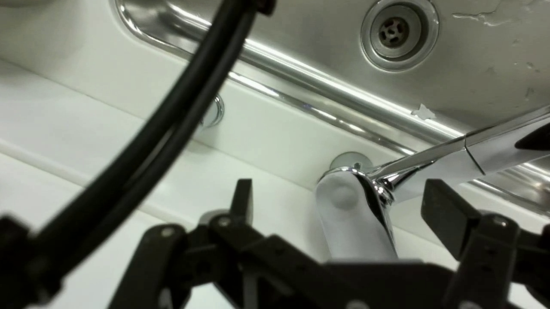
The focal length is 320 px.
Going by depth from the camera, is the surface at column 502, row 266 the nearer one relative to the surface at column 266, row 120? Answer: Yes
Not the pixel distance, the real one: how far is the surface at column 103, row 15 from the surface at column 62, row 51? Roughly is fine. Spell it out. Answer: Eight centimetres
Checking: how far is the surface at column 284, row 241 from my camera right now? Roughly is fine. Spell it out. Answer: Ten centimetres
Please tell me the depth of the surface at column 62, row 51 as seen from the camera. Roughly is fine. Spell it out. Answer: Forty-one centimetres
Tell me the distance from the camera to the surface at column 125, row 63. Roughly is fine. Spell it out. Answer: Forty-one centimetres
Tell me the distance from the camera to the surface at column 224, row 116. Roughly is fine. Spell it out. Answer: Forty-one centimetres
